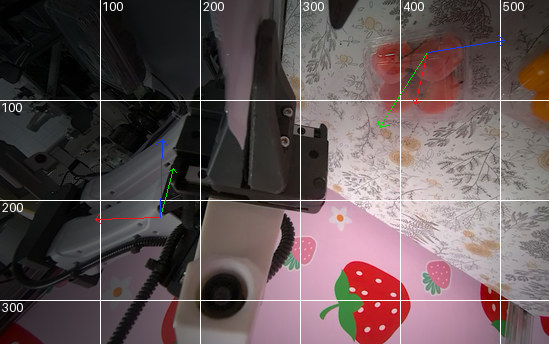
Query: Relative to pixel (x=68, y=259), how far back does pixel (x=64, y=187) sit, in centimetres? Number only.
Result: 6.2
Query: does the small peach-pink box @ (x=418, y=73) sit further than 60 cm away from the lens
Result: no
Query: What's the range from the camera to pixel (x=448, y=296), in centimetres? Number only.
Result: 61.0
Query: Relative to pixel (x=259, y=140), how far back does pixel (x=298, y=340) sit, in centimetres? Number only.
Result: 43.8
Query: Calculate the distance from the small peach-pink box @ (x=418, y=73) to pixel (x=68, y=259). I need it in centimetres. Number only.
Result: 44.1
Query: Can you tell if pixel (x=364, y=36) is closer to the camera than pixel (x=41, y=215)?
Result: yes
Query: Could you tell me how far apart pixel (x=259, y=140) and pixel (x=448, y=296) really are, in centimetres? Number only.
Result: 73.3
